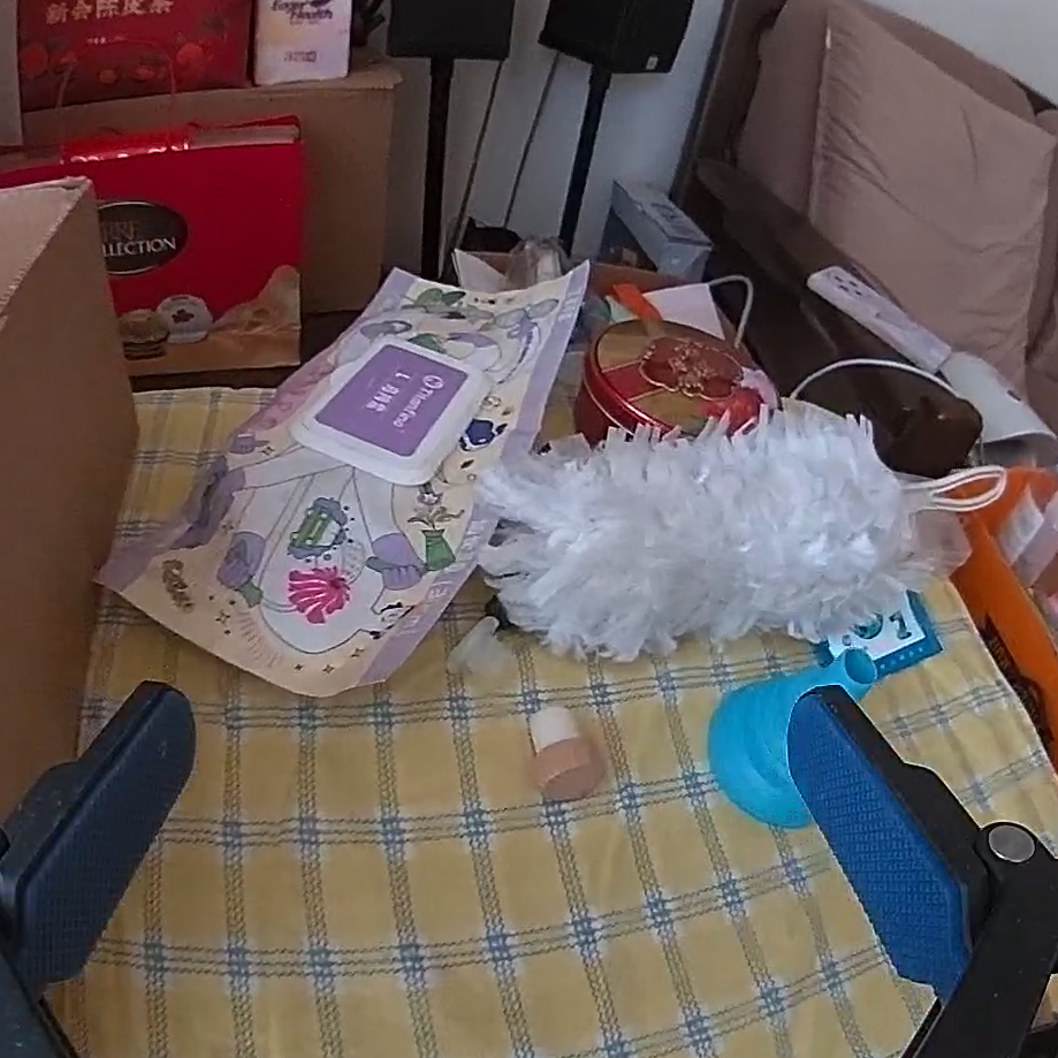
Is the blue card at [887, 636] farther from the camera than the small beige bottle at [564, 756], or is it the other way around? The blue card is further away.
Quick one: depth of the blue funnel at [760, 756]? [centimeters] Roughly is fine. The camera is 25 cm from the blue funnel at [760, 756].
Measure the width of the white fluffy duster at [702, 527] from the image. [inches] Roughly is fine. I'd say 4 in.
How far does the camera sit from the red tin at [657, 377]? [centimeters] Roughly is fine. Approximately 36 cm.
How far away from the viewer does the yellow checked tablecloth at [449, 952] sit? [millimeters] I'd estimate 199 mm.
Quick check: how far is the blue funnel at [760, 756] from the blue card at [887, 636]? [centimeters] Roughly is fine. Close to 12 cm.
